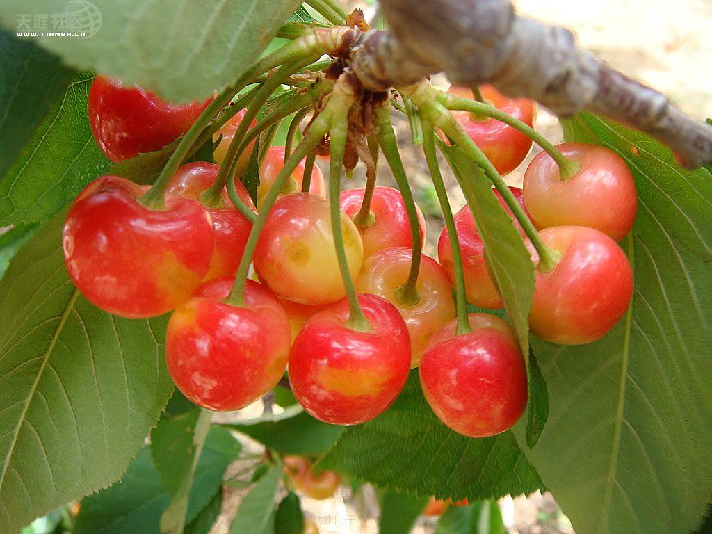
**Question:** what depth is the green cherry stem at pixel (335, 217) at
[A] 2.9 inches
[B] 6.3 inches
**Answer:** [B] 6.3 inches

**Question:** How far from the camera would you say the pink and yellow cherry at pixel (136, 247) is?
[A] 6.0 inches
[B] 11.9 inches
**Answer:** [A] 6.0 inches

**Question:** Tell me the distance between the camera and the cherry cluster at pixel (310, 269).
[A] 9.4 inches
[B] 6.4 inches
[C] 4.4 inches
[D] 13.7 inches
**Answer:** [B] 6.4 inches

**Question:** Could you tell me how far apart the green cherry stem at pixel (335, 217) and the pink and yellow cherry at pixel (136, 247) really are?
[A] 0.5 inches
[B] 0.8 inches
[C] 1.9 inches
[D] 1.2 inches
**Answer:** [D] 1.2 inches

**Question:** depth of the point at (506, 134)
[A] 4.3 inches
[B] 7.3 inches
**Answer:** [B] 7.3 inches

**Question:** Estimate the distance from the camera to the point at (550, 261).
[A] 6.4 inches
[B] 13.7 inches
**Answer:** [A] 6.4 inches

**Question:** The cherry cluster at pixel (310, 269) and the point at (550, 261): distance?
[A] 0.9 inches
[B] 2.6 inches
[C] 4.5 inches
[D] 1.5 inches
**Answer:** [D] 1.5 inches

